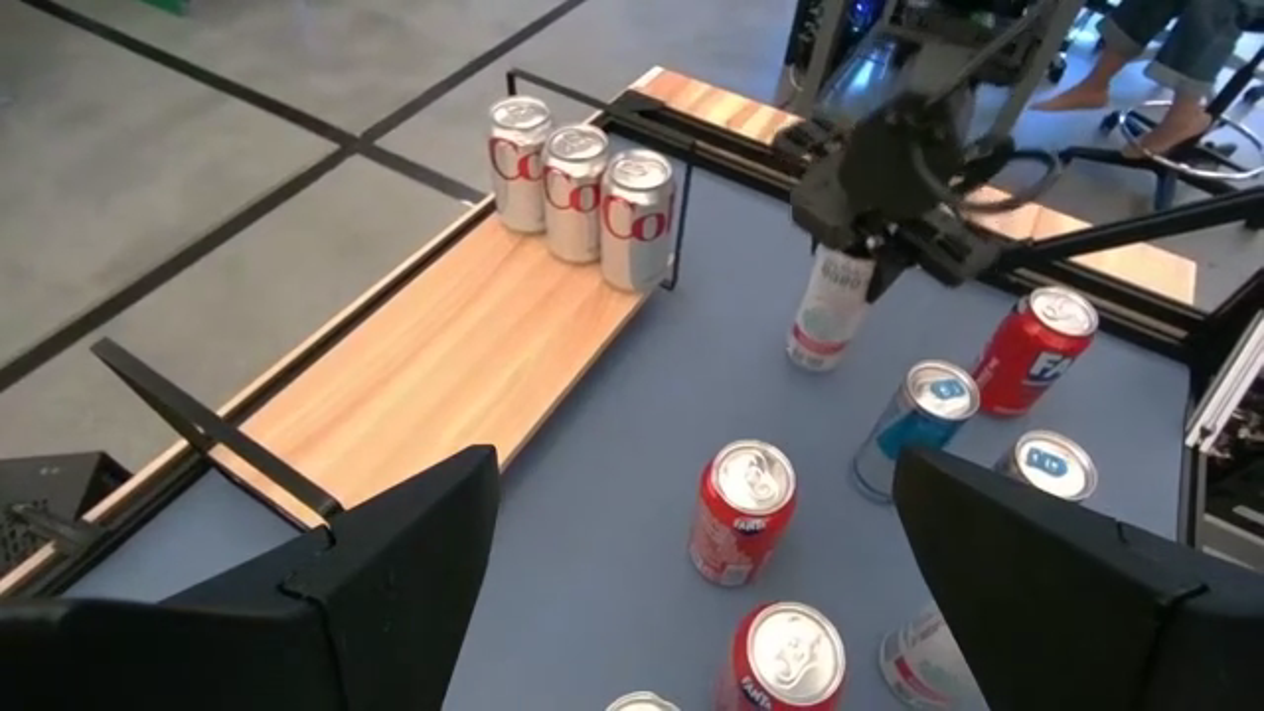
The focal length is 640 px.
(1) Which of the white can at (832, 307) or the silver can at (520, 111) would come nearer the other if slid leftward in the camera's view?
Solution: the white can
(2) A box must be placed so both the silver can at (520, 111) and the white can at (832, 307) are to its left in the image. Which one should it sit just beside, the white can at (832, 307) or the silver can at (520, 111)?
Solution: the white can
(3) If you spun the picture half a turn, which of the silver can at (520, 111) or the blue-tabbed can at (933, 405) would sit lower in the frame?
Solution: the silver can
